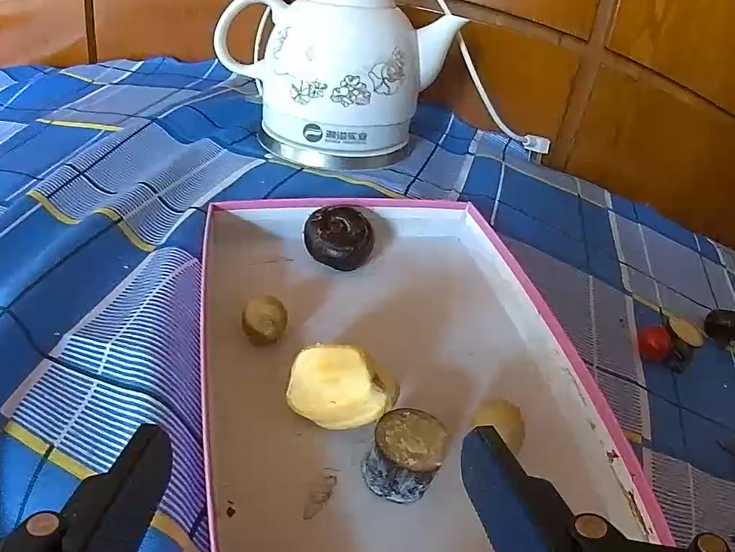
width of the small brown fruit at <264, 318> in scene (cm) = 2.3
which farther the small brown fruit at <264, 318> or the dark round fruit at <339, 238> = dark round fruit
more distant of the dark-skinned stub / the white kettle = white kettle
the dark round fruit at <339, 238> width across (cm) = 4.5
